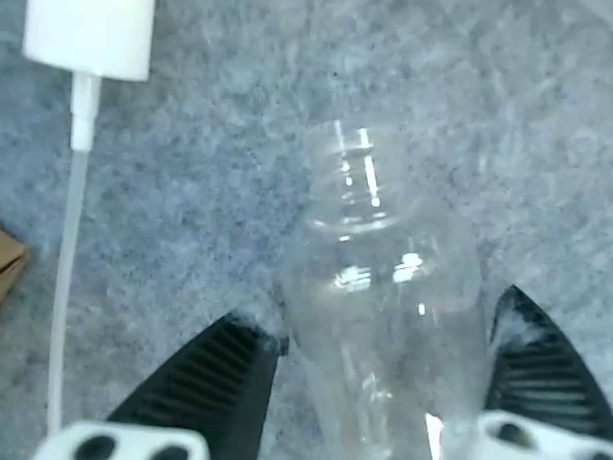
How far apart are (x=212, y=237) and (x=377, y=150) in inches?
1.88

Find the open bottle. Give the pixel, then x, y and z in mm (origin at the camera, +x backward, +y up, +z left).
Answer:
(372,219), at (-110, 3, -16)

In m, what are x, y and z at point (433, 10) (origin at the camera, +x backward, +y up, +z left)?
(-0.097, 0.046, -0.026)

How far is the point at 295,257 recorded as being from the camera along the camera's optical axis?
0.392ft

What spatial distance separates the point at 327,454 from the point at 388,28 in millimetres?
123

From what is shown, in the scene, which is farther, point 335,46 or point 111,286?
point 111,286

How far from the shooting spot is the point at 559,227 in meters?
0.12

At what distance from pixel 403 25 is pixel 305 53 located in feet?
0.07

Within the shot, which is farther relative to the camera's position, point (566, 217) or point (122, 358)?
point (122, 358)

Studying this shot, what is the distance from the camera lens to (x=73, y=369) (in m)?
0.14

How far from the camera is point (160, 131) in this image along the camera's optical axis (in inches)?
4.37

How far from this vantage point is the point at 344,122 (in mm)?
107

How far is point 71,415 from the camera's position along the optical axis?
150 millimetres

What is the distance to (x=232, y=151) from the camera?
0.367 ft

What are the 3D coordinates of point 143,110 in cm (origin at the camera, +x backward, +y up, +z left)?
(-10.9, 2.8, 3.8)

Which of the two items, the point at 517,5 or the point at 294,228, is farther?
the point at 294,228

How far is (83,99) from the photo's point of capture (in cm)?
9.6
